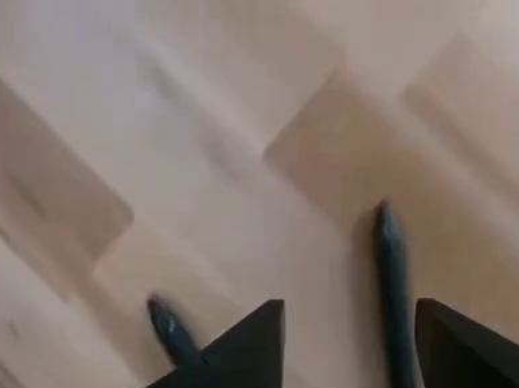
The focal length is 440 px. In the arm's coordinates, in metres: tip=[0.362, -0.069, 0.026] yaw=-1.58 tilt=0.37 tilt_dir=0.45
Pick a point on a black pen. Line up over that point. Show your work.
Black pen: at (389, 247)
Where the gripper would land: (362, 293)
Offset right in the picture ≈ 0.008 m
Offset up in the picture ≈ 0.016 m
Picture right, in the arm's axes = (cos(yaw), sin(yaw)) = (cos(-1.58), sin(-1.58)) = (-0.009, -1.000)
Picture up, in the arm's axes = (-sin(yaw), cos(yaw)) = (1.000, -0.009)
Move = offset right × picture right + offset up × picture up = 0.008 × (-0.009, -1.000) + 0.016 × (1.000, -0.009) = (0.016, -0.008) m
New position = tip + move = (0.362, -0.069) + (0.016, -0.008) = (0.378, -0.077) m
Length of the move = √(0.016² + (-0.008)²) = 0.018 m
Lined up before the move (within 0.02 m)? 0.018 < 0.02, so yes
